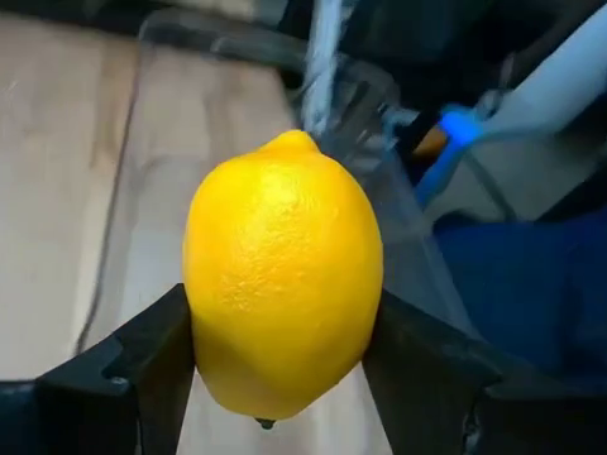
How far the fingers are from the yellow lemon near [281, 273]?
Approximately 0.029 m.
